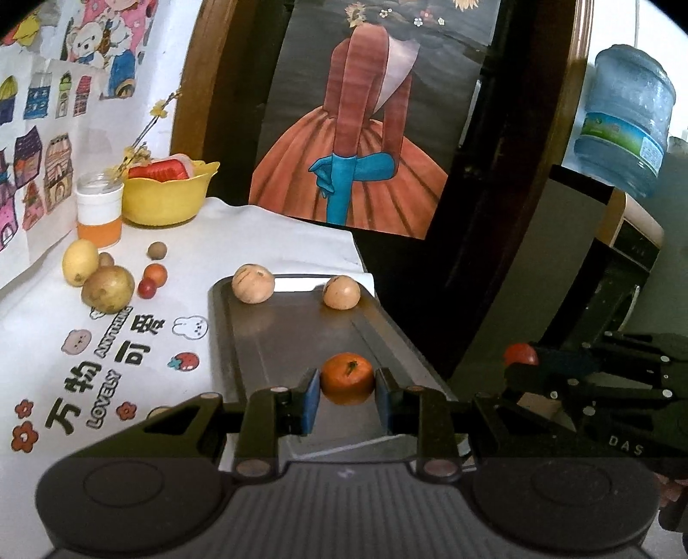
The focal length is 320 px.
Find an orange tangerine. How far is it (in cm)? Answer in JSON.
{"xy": [347, 377], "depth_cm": 13.7}
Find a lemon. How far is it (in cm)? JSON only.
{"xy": [79, 262], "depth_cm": 28.4}
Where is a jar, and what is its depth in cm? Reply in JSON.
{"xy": [99, 211], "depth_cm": 35.0}
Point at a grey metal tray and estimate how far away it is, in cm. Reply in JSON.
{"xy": [275, 344], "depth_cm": 32.6}
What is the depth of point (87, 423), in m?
0.18
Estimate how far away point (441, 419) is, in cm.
8.3
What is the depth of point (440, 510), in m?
0.04
